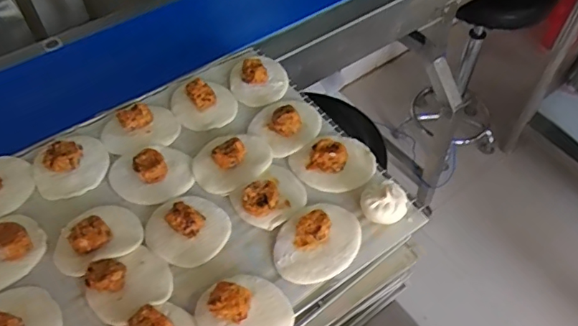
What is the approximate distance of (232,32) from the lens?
102.6cm

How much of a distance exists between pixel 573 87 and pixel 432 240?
0.719 metres

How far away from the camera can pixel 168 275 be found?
22.11 inches

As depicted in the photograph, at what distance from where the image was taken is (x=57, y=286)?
565 millimetres

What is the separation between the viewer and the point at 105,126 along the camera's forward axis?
2.288ft

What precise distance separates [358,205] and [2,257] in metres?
0.410

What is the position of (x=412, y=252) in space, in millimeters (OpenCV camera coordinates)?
(153, 110, 621)

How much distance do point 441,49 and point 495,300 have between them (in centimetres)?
80.6

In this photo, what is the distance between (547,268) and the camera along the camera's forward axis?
5.253ft

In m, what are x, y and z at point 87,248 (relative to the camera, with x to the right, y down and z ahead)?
(-0.225, 0.096, 0.566)

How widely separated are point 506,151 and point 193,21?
1253mm

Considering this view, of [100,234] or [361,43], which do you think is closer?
[100,234]

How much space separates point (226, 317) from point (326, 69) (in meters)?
0.568

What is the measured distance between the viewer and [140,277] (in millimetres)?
557

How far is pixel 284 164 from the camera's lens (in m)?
0.664

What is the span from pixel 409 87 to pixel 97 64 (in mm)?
1483

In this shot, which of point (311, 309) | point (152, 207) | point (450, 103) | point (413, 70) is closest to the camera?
point (311, 309)

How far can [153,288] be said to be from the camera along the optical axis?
0.549 m

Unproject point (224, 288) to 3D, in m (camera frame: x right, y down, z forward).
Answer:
(-0.066, 0.129, 0.521)

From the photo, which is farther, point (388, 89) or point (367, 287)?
point (388, 89)

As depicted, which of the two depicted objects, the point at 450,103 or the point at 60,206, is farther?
the point at 450,103

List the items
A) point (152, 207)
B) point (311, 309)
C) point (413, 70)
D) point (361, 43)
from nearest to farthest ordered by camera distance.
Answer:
point (311, 309), point (152, 207), point (361, 43), point (413, 70)

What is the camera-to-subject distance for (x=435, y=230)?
158.8cm
